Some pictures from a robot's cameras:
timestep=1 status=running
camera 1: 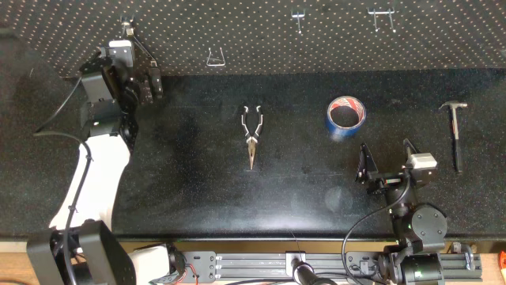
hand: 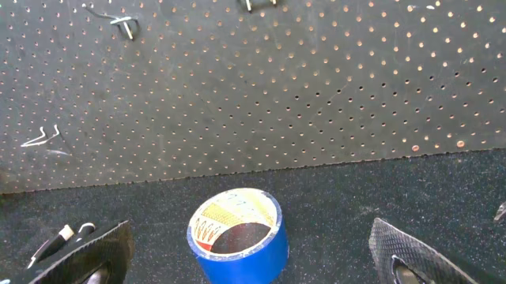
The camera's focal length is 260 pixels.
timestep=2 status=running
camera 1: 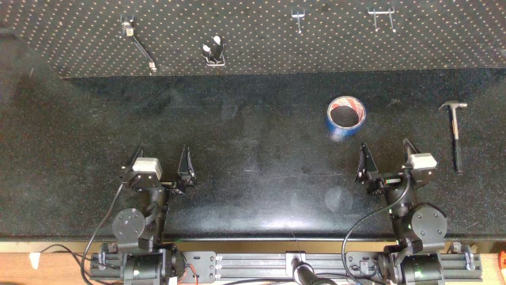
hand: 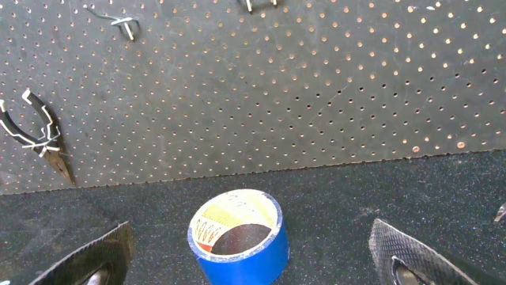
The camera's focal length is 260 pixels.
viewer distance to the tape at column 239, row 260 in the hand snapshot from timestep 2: 213mm.
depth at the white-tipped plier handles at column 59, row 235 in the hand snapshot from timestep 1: 351mm.
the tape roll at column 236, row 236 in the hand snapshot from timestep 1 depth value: 286mm.
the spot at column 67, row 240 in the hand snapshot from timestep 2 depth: 348mm.
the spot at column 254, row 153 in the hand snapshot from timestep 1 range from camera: 376mm.
